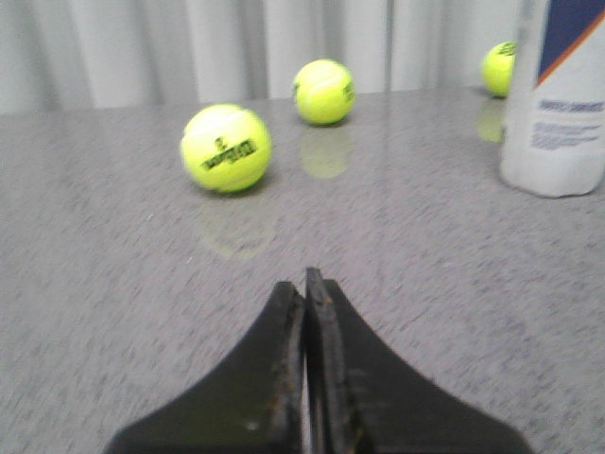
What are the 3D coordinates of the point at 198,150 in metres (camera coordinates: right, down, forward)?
(-0.081, -0.043, 0.358)

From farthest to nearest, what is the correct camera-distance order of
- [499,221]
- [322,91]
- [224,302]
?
[322,91] → [499,221] → [224,302]

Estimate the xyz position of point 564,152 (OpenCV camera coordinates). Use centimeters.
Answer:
(18.1, -3.7, 32.3)

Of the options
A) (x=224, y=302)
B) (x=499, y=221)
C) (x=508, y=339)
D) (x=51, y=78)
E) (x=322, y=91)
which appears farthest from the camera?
(x=51, y=78)

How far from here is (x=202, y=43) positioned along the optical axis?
1.965ft

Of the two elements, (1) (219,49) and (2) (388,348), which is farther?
(1) (219,49)

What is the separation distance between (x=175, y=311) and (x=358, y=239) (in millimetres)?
127

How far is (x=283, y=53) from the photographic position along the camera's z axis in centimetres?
61.6

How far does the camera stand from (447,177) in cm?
39.2

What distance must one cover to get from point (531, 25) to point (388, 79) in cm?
35.5

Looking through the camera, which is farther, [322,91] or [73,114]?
[73,114]

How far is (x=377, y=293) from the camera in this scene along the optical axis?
10.26 inches

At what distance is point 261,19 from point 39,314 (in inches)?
18.08

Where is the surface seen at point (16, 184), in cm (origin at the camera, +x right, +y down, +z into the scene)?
(-26.5, -2.0, 43.2)

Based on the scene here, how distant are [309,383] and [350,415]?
0.042m

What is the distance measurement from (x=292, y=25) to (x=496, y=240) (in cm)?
41.6

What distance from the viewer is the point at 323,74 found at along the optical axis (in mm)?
504

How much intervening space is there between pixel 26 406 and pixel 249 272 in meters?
0.128

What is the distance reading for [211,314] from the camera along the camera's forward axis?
0.252 meters

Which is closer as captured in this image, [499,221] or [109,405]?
[109,405]

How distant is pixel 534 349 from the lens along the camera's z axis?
218 millimetres

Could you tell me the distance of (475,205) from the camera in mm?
345

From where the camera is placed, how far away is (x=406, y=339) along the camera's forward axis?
228mm
